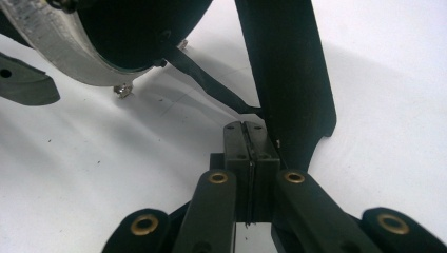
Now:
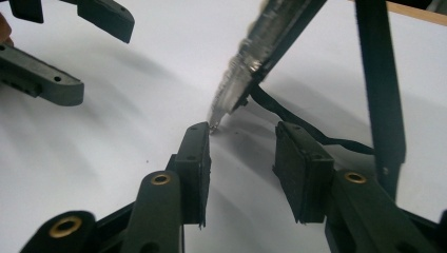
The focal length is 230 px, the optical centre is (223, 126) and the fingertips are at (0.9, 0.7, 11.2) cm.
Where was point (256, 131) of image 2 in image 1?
[181, 99]
